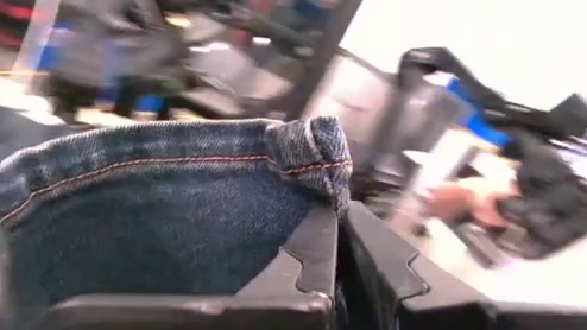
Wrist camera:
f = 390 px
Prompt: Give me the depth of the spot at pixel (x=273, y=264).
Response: 0.069 metres from the camera.

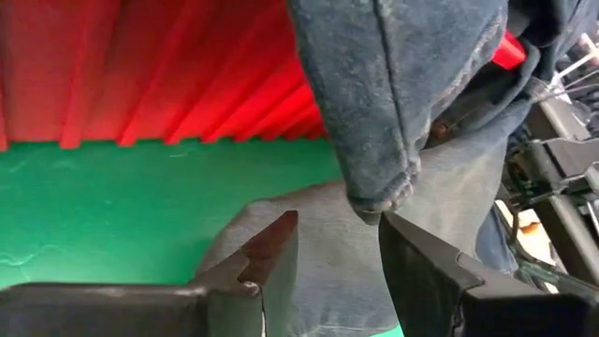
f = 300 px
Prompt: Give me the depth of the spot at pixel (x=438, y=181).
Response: 0.246 metres from the camera.

